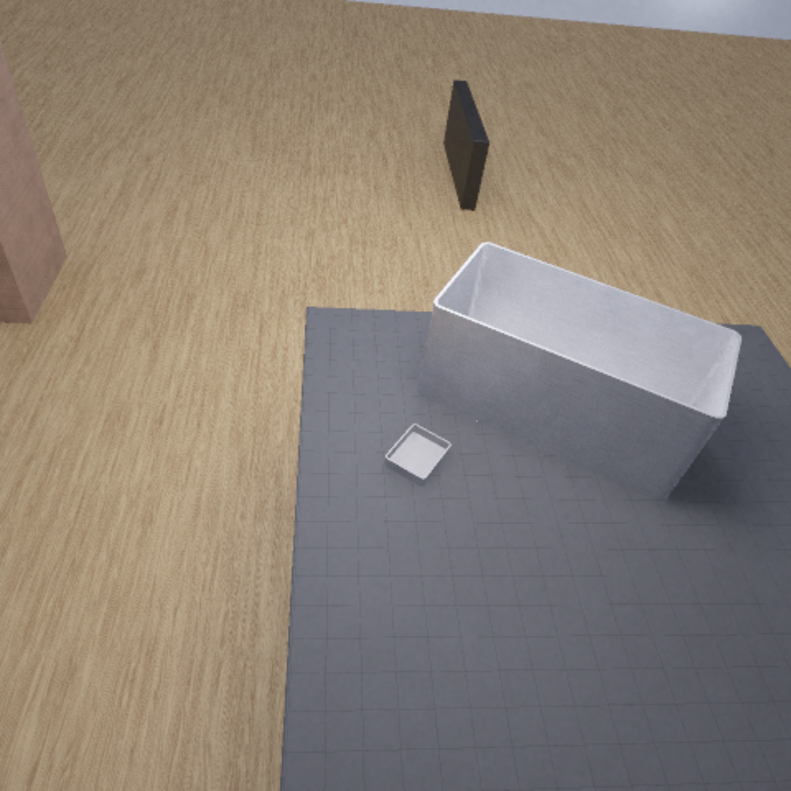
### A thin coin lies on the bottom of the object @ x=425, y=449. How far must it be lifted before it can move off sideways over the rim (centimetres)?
1.4cm

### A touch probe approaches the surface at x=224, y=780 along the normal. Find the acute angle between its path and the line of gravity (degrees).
0 degrees

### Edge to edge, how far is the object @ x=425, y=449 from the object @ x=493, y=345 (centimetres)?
6.4cm

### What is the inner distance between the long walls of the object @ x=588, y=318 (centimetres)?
16.6cm

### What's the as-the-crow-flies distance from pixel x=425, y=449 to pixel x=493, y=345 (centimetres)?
15.7cm

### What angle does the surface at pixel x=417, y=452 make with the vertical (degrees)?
90 degrees

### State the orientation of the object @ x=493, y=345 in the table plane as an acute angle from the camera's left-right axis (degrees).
28 degrees

